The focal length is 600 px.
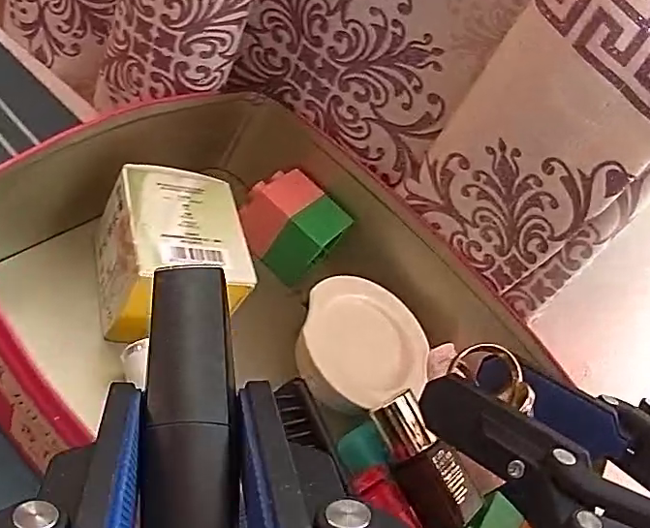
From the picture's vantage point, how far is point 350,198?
0.28 meters

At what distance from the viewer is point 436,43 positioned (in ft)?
0.74

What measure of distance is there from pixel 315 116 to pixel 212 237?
94 mm

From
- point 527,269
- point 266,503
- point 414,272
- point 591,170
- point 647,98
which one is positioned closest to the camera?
point 266,503

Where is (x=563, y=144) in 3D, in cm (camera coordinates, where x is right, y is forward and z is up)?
(9.0, 20.5, 4.2)

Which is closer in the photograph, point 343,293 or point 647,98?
point 647,98

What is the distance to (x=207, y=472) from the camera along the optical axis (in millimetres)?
106

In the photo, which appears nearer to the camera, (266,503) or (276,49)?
(266,503)

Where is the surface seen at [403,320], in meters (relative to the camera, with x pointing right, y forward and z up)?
(0.037, 0.274, -0.026)

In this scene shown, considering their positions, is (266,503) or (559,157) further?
(559,157)

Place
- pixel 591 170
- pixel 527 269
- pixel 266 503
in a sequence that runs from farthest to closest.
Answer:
pixel 527 269
pixel 591 170
pixel 266 503

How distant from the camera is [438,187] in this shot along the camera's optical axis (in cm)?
25.1

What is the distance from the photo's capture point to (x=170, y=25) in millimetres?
221

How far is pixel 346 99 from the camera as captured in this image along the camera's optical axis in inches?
10.29

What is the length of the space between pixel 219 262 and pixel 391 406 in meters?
0.08

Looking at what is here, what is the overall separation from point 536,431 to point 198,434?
0.09 metres

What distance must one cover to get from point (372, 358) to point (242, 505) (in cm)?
15.0

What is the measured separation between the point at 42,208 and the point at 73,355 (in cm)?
5.8

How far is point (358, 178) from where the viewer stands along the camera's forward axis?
27.7 centimetres

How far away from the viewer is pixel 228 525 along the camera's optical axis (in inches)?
4.06

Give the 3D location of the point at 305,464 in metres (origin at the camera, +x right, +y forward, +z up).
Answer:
(-0.002, 0.098, -0.034)

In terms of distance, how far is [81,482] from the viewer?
0.286ft

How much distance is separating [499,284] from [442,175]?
5.6 cm
